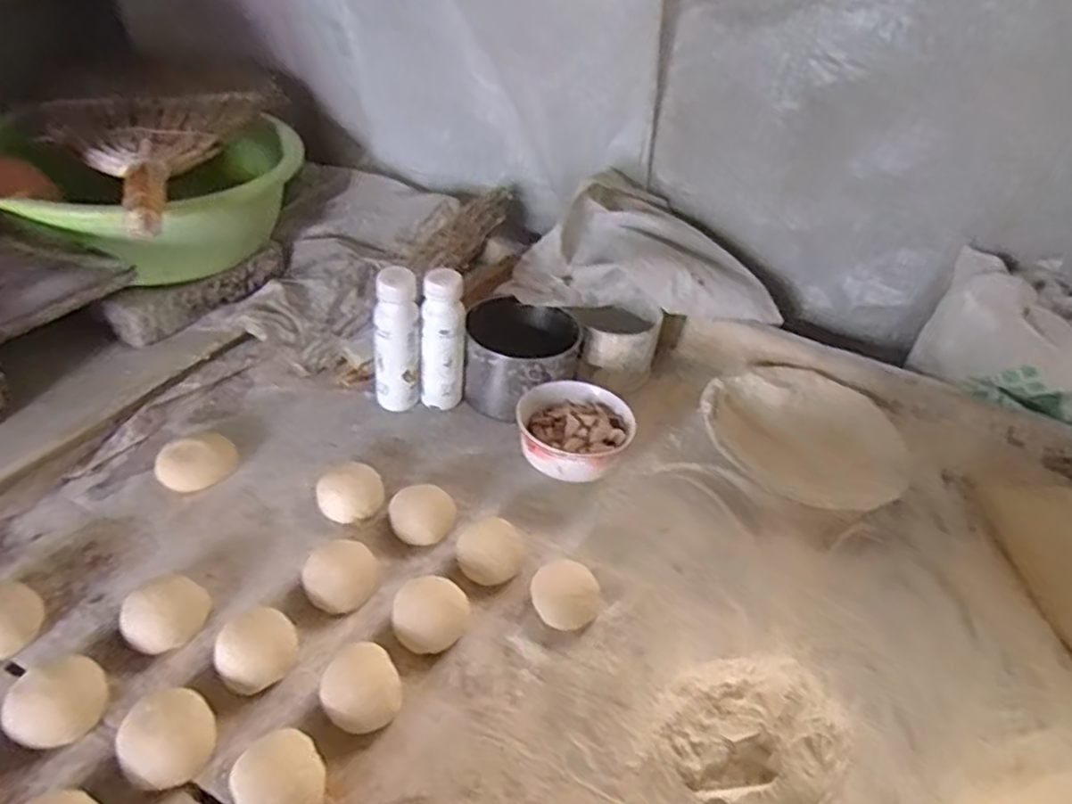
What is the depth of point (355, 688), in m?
0.537
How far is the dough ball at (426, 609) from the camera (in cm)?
61.4
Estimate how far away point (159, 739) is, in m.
0.485
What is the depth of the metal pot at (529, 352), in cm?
86.0
